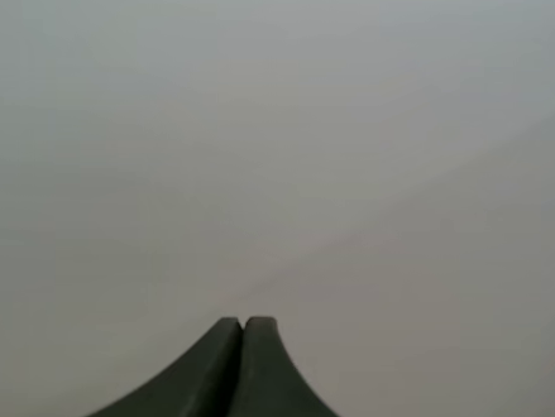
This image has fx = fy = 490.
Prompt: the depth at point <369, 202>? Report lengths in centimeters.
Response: 36.8 cm

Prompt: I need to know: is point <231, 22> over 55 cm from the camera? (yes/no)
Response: no

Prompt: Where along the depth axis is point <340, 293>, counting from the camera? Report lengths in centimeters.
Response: 39.5 cm

